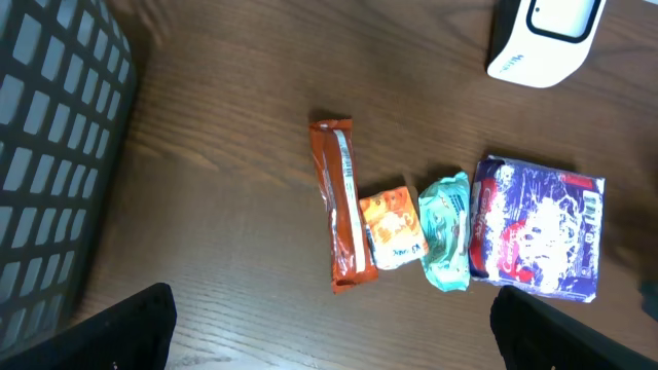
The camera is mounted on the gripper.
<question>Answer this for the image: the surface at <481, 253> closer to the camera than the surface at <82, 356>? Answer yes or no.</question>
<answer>no</answer>
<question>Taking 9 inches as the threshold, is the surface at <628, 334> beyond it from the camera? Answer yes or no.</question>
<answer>yes</answer>
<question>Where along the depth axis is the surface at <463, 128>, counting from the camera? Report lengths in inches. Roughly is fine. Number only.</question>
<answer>15</answer>
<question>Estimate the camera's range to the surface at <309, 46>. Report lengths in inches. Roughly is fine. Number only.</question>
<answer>15</answer>
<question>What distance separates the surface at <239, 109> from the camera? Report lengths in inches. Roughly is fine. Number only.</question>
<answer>14</answer>
